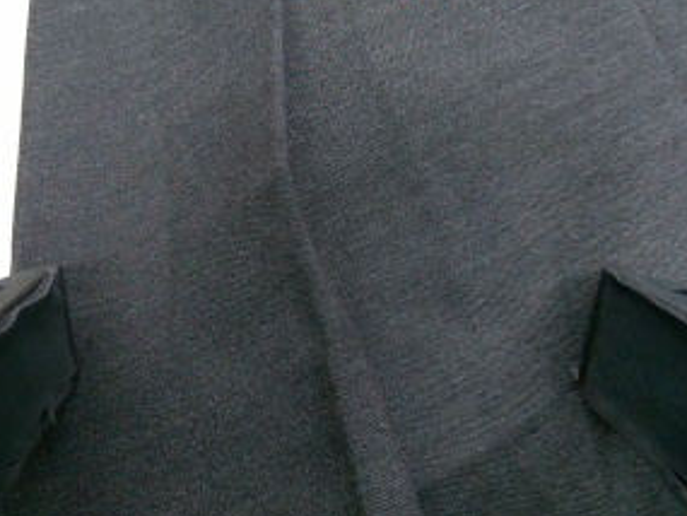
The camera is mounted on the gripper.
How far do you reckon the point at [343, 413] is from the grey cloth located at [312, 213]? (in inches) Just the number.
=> 1.5
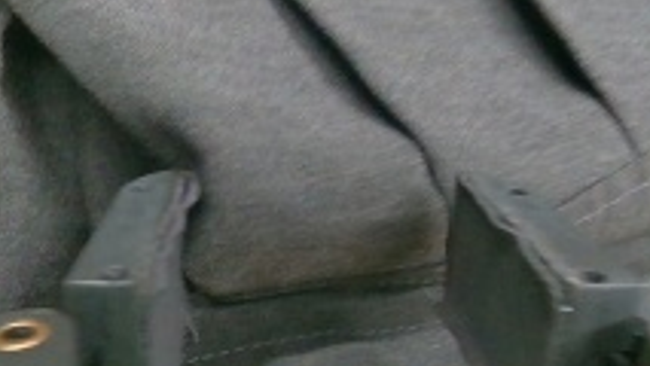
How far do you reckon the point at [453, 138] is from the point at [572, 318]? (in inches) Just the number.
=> 2.8
